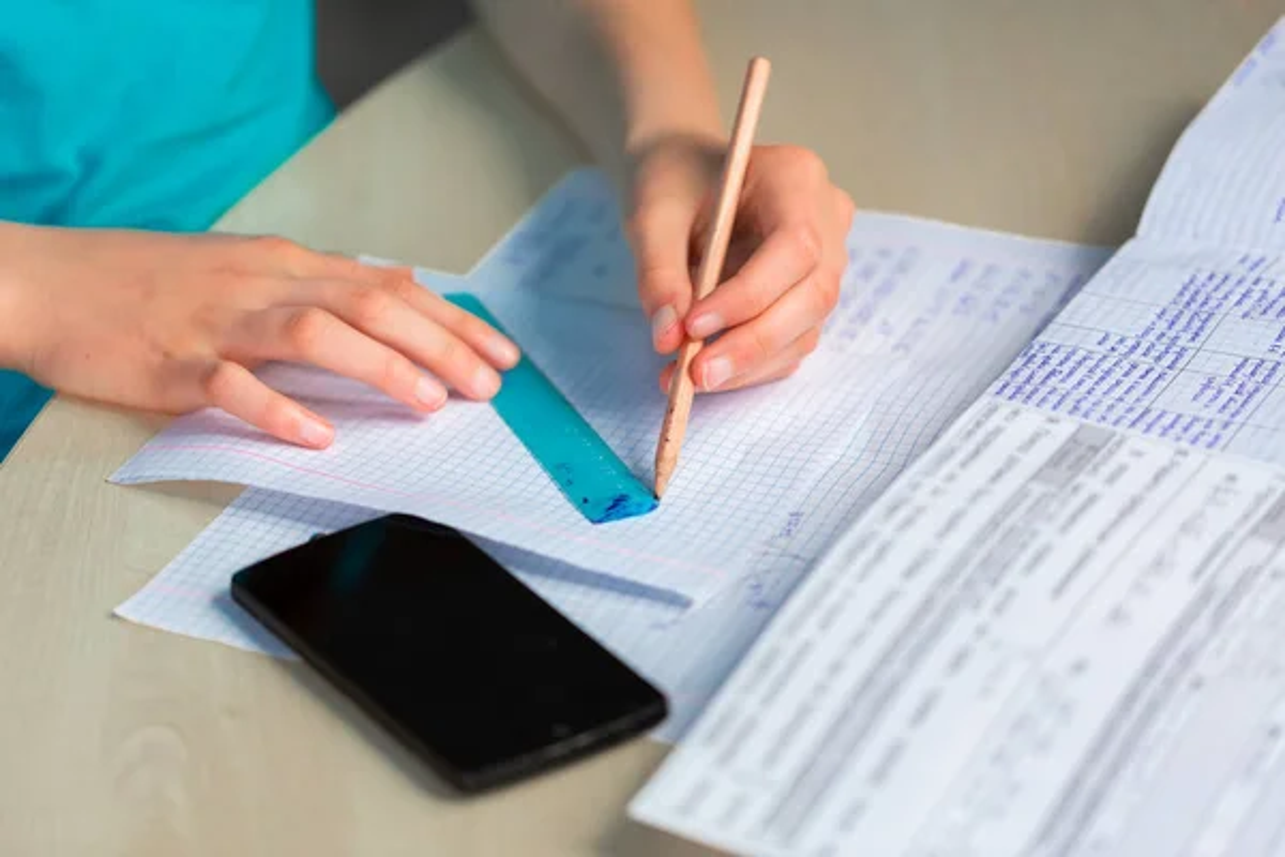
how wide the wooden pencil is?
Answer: around 0.7 cm
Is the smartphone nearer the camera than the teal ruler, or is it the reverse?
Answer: the smartphone
